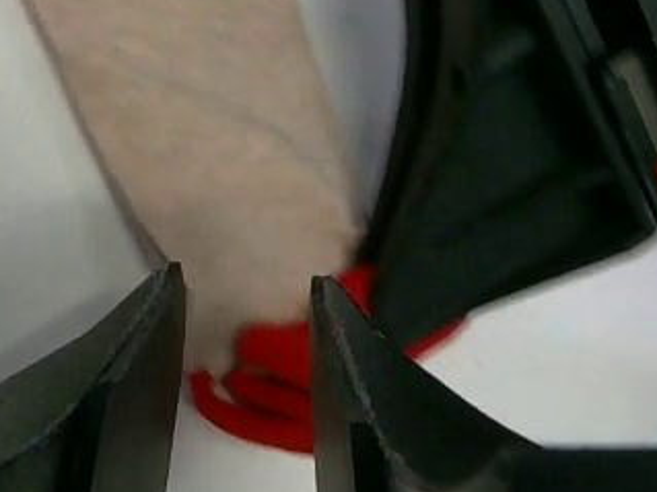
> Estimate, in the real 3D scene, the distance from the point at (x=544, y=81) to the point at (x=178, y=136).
About 0.089 metres.
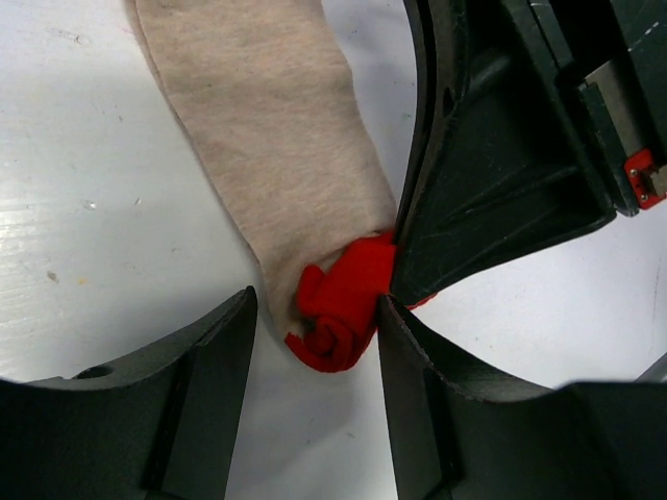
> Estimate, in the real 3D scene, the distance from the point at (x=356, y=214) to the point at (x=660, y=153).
About 0.103 metres.
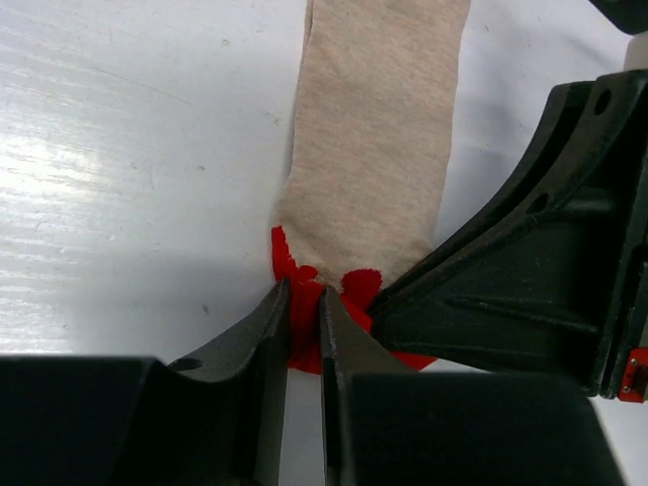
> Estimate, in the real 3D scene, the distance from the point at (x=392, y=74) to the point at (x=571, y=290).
About 0.116 metres.
